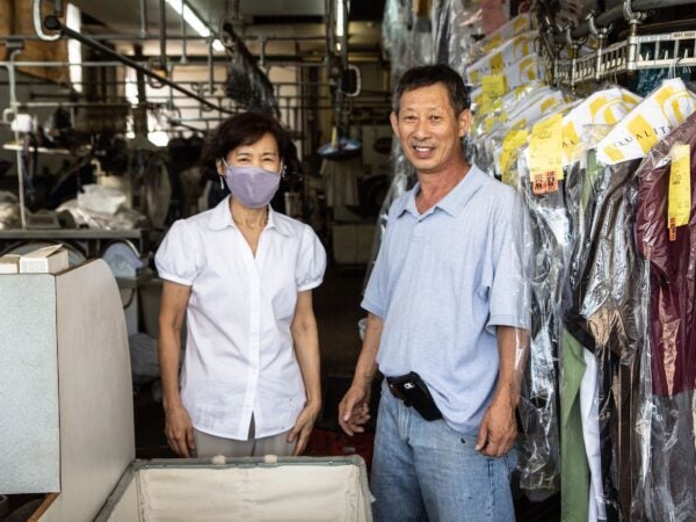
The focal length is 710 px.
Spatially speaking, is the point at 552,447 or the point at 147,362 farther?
the point at 147,362

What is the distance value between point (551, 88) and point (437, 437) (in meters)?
1.31

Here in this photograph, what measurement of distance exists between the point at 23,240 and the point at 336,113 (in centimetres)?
316

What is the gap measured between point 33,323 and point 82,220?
4448 millimetres

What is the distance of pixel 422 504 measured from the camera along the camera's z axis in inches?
80.1

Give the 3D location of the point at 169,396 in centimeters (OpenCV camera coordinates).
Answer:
(-52, 39, 208)

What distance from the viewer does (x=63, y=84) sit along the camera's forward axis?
7392 mm

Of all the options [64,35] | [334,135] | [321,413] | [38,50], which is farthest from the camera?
[38,50]

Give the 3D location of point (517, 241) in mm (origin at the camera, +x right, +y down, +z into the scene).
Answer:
(429, -48, 1782)

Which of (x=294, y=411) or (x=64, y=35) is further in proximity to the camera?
(x=64, y=35)

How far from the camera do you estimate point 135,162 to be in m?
8.41

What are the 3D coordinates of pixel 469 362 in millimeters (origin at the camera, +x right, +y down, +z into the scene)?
(305, 256, 1781)

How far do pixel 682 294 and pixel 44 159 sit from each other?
9.74 m

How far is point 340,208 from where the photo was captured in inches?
401

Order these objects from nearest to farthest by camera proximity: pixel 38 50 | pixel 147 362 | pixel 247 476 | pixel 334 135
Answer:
pixel 247 476, pixel 147 362, pixel 334 135, pixel 38 50

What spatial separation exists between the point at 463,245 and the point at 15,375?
104cm

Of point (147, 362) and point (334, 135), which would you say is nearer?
point (147, 362)

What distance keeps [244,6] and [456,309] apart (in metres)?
8.76

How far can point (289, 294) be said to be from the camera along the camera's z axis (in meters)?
2.13

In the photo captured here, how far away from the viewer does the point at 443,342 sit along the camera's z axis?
5.84ft

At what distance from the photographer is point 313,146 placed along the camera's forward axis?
538 inches

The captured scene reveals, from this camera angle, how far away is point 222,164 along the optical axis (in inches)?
82.8

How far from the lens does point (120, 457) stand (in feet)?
5.47
